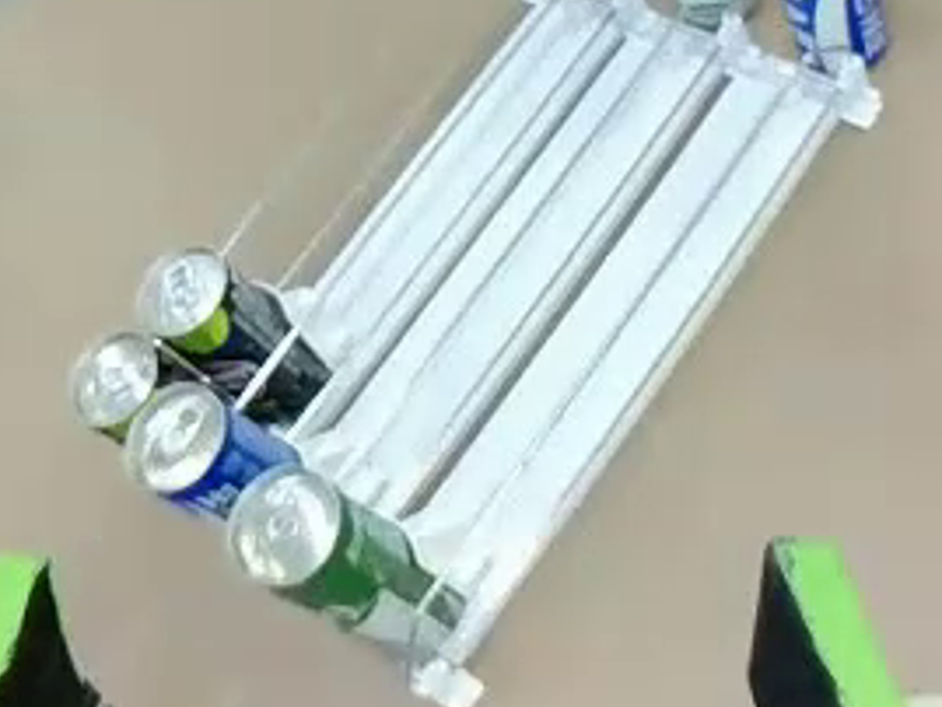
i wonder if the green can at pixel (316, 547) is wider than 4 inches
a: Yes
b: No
b
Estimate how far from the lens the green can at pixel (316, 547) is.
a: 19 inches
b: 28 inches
a
